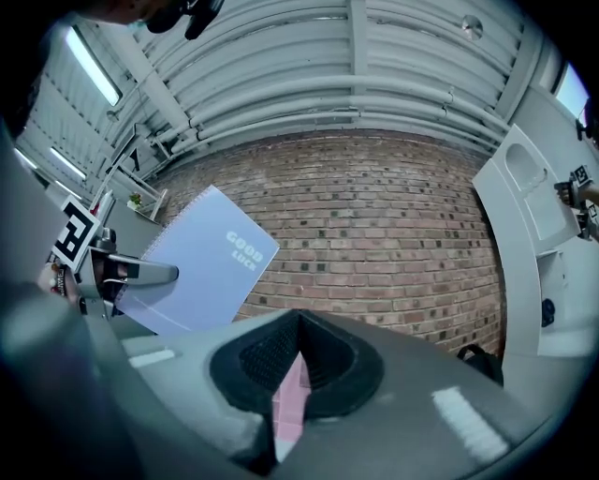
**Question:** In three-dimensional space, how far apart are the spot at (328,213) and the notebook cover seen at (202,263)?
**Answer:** It's about 660 millimetres.

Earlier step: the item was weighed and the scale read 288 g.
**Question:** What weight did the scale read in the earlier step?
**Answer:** 288 g

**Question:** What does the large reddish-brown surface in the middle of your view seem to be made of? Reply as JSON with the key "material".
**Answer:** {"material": "brick"}

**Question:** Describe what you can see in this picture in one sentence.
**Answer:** A gripper on the left holds a pale lavender spiral notebook in a room with a brick surface and white pipes and beams, while a pink object sits in the dark opening at the bottom.

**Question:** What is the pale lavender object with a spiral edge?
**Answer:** A spiral notebook

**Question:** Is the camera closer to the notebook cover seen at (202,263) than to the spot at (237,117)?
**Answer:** yes

